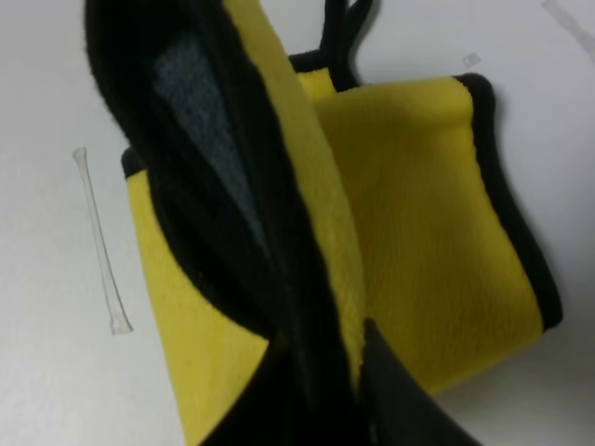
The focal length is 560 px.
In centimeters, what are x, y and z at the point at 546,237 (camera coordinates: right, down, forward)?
(10.8, 0.8, 24.7)

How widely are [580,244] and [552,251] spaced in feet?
0.040

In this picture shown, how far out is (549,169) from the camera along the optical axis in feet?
0.834

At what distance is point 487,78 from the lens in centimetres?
26.8

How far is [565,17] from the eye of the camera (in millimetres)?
270

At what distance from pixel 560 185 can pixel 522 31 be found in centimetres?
7.8

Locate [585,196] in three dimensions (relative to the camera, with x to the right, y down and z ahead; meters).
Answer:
(0.126, -0.010, 0.249)

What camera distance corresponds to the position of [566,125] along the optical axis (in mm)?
258

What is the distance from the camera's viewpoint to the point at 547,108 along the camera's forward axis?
261 millimetres

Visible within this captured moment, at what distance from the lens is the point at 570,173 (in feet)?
0.828

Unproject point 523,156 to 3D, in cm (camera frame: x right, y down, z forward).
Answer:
(10.3, -2.8, 25.7)

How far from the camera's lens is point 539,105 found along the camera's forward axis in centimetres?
26.2

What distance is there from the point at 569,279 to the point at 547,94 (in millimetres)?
86

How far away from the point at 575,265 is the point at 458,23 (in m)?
0.126

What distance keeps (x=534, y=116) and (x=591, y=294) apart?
83mm

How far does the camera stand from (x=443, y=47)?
27.4cm

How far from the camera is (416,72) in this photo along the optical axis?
0.896 feet
